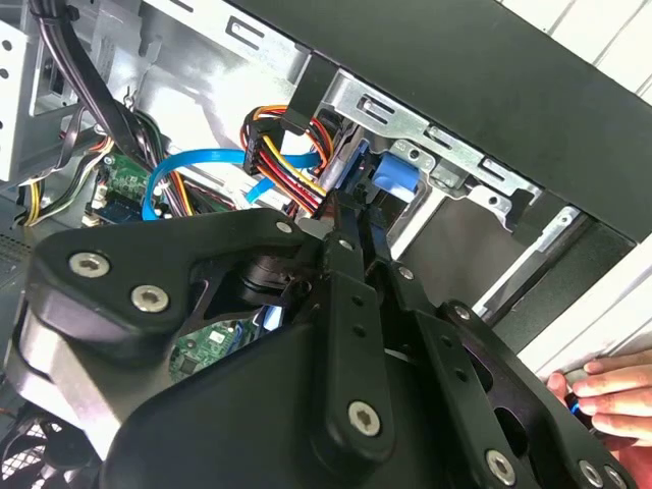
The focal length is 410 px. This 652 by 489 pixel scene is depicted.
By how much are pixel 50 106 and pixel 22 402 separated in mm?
277

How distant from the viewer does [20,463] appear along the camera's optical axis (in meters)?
0.324

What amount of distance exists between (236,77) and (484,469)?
0.957ft

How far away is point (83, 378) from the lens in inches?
2.63

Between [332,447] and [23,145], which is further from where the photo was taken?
[23,145]

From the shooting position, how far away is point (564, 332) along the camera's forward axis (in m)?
0.380

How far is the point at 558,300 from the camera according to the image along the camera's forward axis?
0.510 feet

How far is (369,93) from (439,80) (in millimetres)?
22

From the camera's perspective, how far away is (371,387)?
0.071 m

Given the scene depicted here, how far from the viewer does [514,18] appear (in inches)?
4.47

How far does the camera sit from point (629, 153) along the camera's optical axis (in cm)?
12.8

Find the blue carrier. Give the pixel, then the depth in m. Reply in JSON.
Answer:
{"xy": [392, 173], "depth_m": 0.152}

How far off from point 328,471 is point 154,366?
0.035m

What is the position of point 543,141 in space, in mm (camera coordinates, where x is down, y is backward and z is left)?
(-32, -129, -70)

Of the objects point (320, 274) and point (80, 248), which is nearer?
point (80, 248)

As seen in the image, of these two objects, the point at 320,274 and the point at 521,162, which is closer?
the point at 320,274

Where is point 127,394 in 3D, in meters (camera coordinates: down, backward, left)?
(0.025, -0.066, 0.033)

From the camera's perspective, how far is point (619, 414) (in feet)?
1.155
